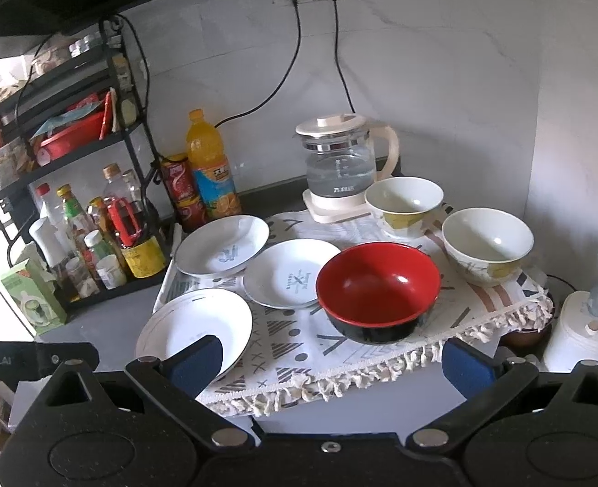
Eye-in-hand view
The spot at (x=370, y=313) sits 472mm from the camera.
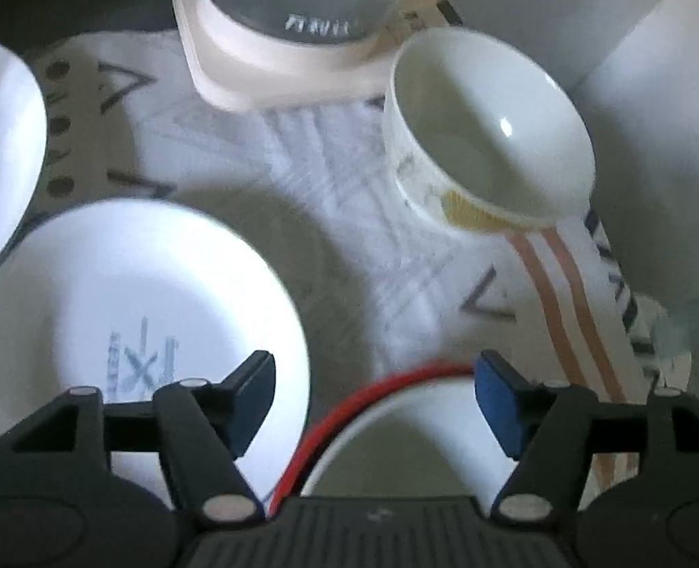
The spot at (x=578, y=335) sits 344mm from the camera.
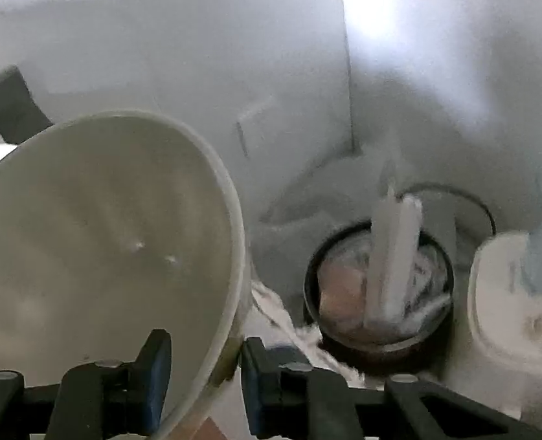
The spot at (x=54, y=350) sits 180mm from the camera.
